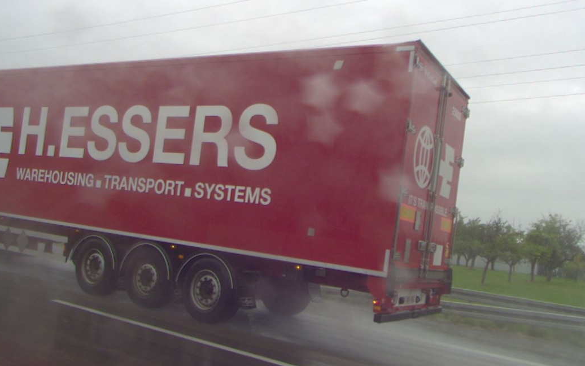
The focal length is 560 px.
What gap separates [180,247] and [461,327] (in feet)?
14.5

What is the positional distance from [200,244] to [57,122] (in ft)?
14.0

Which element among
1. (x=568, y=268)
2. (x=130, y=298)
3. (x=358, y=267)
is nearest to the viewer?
(x=358, y=267)

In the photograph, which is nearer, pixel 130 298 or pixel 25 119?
pixel 130 298

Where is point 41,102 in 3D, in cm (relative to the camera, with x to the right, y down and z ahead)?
(-487, -148, 1120)

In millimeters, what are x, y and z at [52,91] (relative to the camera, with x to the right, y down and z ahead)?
(-4549, -1650, 10979)

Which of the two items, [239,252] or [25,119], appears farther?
[25,119]

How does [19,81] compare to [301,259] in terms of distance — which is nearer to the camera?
[301,259]

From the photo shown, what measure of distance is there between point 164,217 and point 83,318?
2152mm

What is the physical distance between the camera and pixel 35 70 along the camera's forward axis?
11.4 meters

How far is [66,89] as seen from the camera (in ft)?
35.5

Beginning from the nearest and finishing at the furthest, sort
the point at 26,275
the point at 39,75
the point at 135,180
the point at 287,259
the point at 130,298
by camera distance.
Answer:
the point at 287,259 → the point at 130,298 → the point at 135,180 → the point at 26,275 → the point at 39,75

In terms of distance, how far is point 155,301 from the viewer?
8555mm

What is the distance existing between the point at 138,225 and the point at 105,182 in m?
1.08

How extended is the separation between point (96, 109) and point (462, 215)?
6.74 metres

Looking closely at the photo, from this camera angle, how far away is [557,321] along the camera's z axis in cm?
1199

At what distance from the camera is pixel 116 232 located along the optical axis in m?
9.56

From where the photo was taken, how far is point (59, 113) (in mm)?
10850

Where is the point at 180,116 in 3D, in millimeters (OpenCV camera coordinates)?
(-1797, -1013, 9176)

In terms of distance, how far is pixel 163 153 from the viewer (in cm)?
925

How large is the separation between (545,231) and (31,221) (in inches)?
1856

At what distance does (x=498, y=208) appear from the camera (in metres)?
8.39

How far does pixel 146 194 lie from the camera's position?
9.36m
